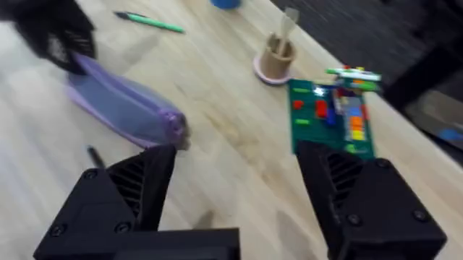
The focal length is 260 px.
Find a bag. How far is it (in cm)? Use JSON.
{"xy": [127, 105], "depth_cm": 38.2}
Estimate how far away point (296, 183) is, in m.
0.454
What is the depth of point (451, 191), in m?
0.483
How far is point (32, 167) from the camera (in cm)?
41.4
